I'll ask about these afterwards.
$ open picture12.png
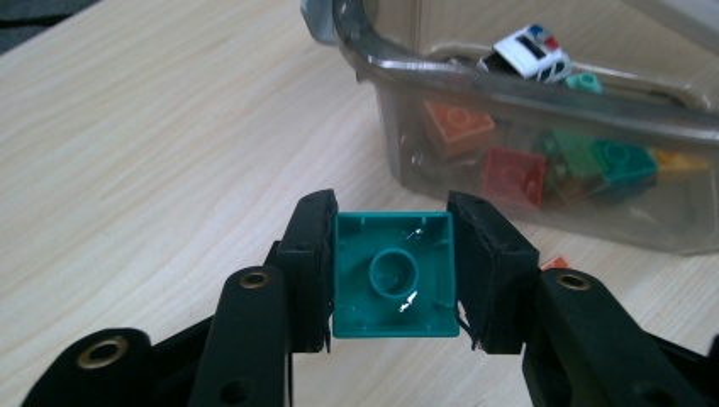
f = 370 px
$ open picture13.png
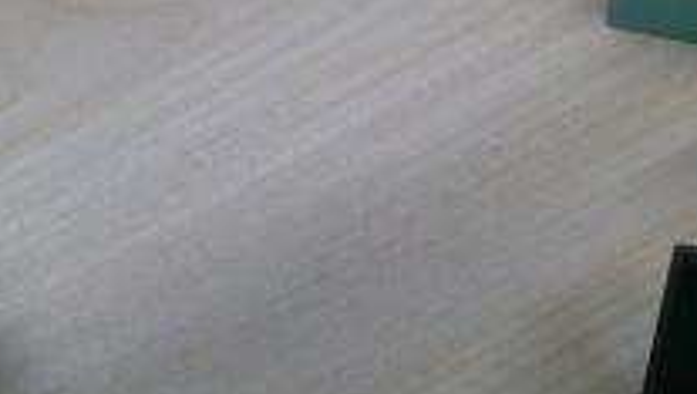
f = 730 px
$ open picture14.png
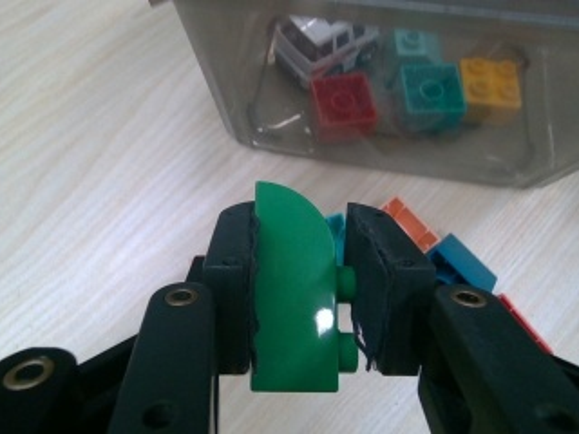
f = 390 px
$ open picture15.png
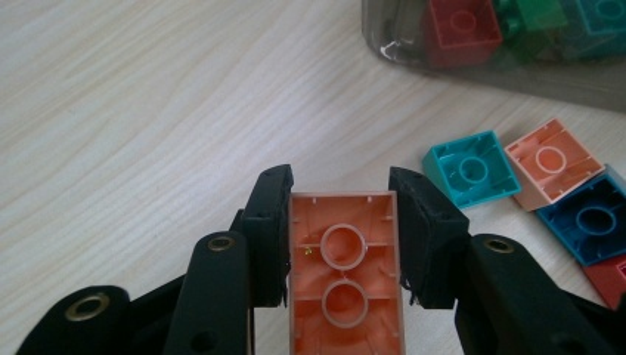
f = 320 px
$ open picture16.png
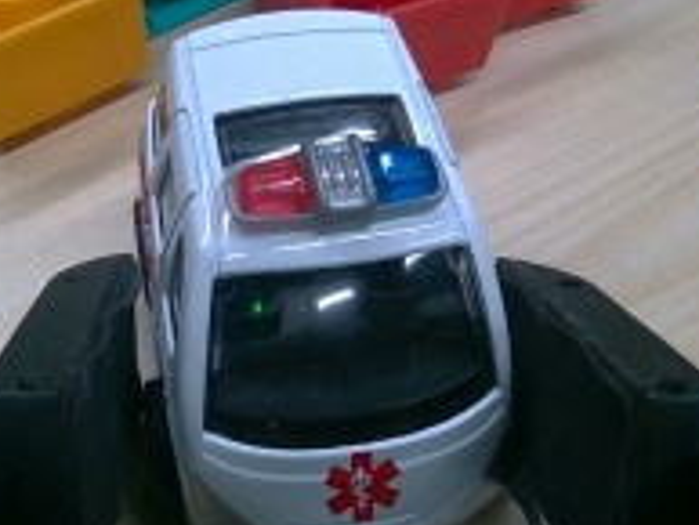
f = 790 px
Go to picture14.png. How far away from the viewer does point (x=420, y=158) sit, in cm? 23.1 cm
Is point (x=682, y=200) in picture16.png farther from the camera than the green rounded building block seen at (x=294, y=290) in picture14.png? yes
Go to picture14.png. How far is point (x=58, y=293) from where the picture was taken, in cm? 20.5 cm
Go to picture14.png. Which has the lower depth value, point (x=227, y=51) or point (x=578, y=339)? point (x=227, y=51)
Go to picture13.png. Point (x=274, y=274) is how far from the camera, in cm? 10.3 cm
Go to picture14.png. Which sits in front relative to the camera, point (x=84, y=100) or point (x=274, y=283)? point (x=274, y=283)
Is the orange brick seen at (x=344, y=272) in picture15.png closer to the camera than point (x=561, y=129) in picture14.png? yes
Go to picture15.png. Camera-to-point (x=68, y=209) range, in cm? 18.1 cm
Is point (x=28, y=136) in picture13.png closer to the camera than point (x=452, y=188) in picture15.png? yes
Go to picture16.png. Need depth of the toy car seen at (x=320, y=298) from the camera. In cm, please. 7.6 cm
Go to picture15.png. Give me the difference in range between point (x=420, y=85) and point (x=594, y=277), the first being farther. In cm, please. 4.1 cm
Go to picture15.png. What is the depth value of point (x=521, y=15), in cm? 16.0 cm
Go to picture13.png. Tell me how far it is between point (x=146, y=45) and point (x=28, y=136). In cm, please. 2.5 cm
